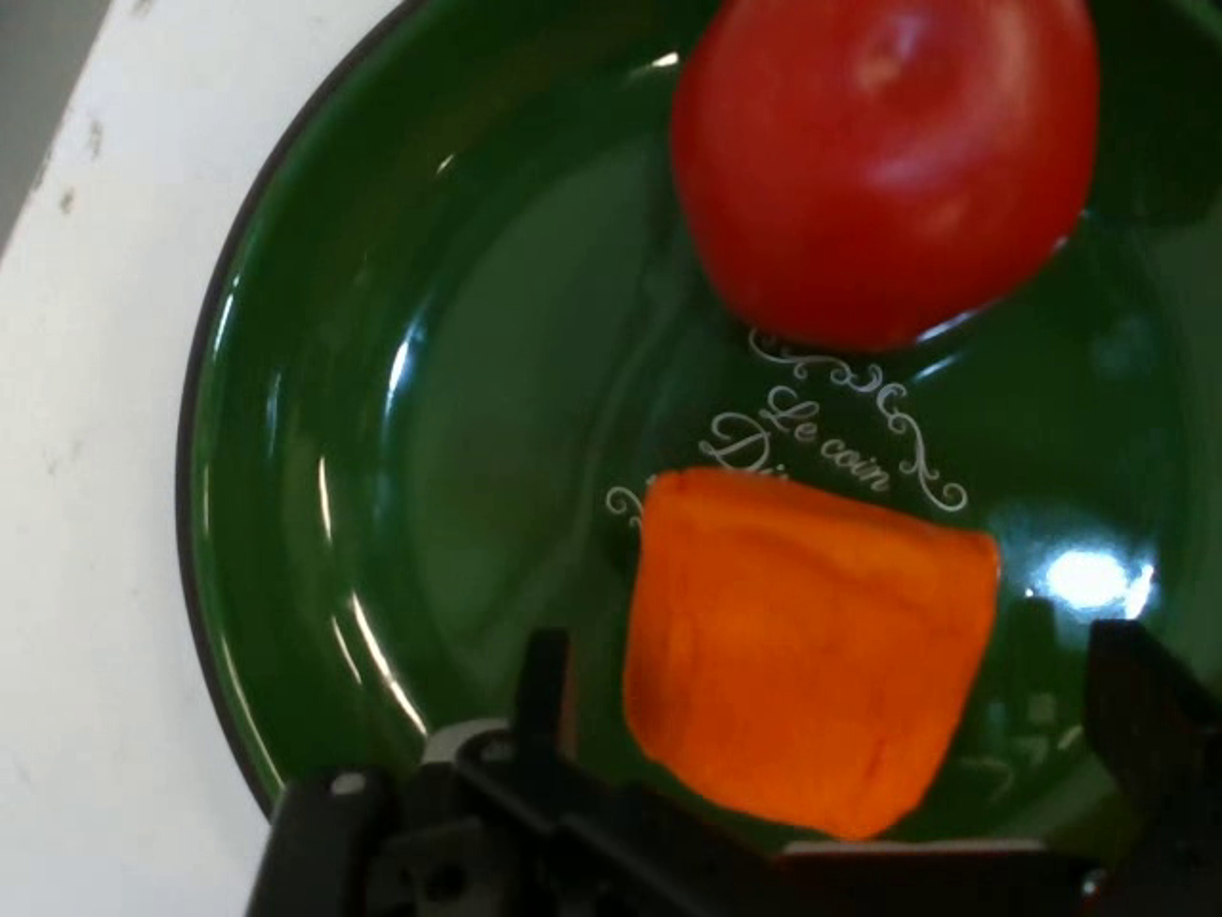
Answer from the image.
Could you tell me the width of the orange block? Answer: 5.5 centimeters
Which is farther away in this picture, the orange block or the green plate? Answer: the green plate
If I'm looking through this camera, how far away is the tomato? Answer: 17.5 centimeters
